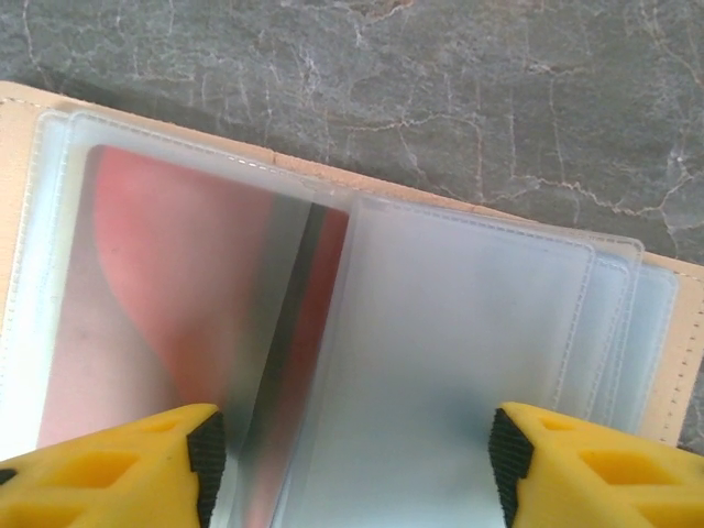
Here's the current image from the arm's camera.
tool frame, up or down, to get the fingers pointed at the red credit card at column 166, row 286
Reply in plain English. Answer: In the gripper frame, the vertical direction toward the red credit card at column 166, row 286 is up.
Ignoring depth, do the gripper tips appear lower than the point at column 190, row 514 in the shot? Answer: No.
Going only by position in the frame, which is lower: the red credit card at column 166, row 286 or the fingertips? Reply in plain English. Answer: The fingertips are lower in the frame.
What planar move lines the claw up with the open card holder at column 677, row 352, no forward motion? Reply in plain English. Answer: Getting the TCP in line with the open card holder at column 677, row 352 takes 71 millimeters right and 13 millimeters up.
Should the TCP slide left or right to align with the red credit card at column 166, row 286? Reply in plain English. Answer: With respect to the fingers, the red credit card at column 166, row 286 is located on the left.
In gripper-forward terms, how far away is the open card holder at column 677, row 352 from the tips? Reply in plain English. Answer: In the gripper's forward direction, the gap from the tips to the open card holder at column 677, row 352 measures 8 millimeters.
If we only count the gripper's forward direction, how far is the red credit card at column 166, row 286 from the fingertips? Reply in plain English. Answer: The remaining forward travel before the fingers are even with the red credit card at column 166, row 286 is 11 millimeters.
